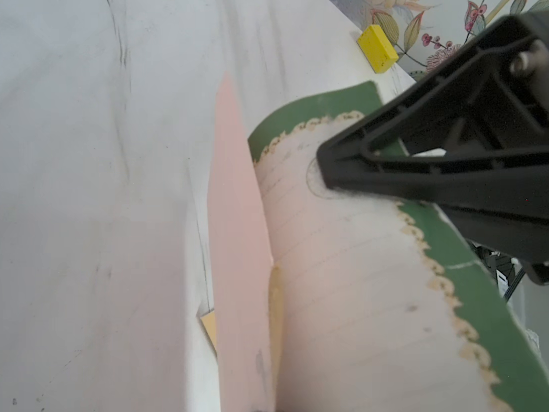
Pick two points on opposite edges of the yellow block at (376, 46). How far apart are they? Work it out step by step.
True span ≈ 6.4 cm
Edges: (366, 30), (389, 67)
Span in pixels = √((389 - 366)² + (67 - 30)²) = 44 px
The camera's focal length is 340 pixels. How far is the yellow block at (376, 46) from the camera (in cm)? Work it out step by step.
Distance = focal length × true span / span in pixels = 340 × 6.4 / 44 = 49.5 cm
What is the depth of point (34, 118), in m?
0.24
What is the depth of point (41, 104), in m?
0.24
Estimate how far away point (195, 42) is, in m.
0.35
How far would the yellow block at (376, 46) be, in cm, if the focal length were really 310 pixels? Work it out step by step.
Distance = focal length × true span / span in pixels = 310 × 6.4 / 44 = 45.1 cm
